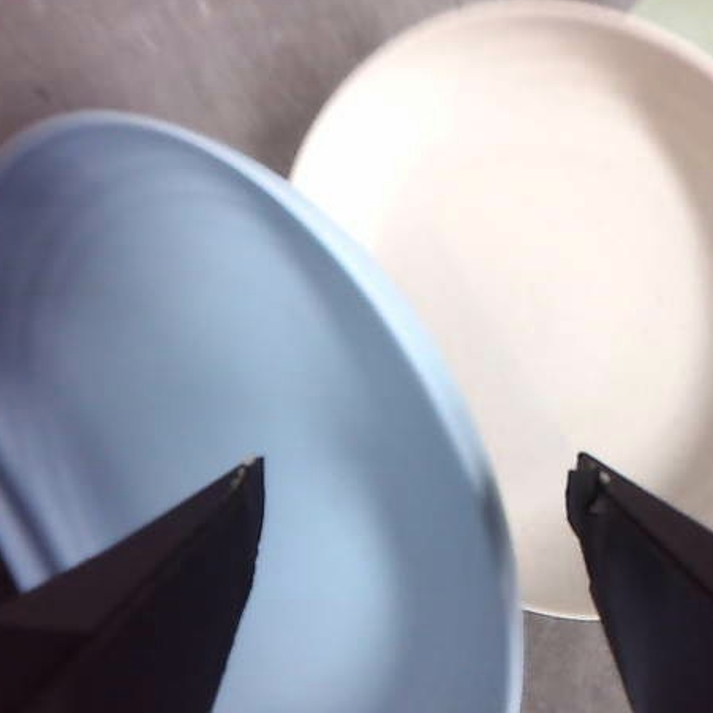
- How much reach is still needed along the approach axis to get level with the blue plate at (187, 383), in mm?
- 75mm
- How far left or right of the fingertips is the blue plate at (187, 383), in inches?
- left: 2.6in
